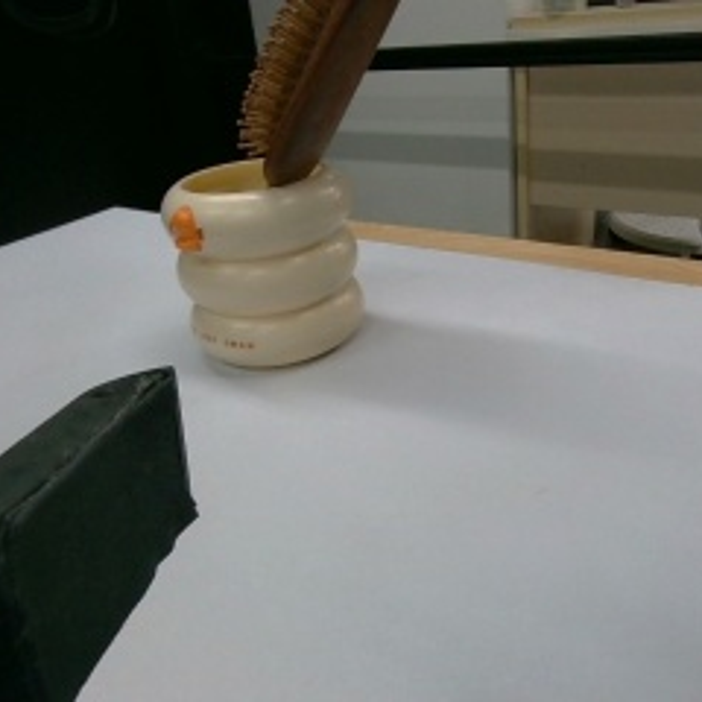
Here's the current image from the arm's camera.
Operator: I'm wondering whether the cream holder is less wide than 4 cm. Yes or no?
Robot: No.
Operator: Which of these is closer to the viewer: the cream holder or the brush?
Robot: It looks like the brush is nearer.
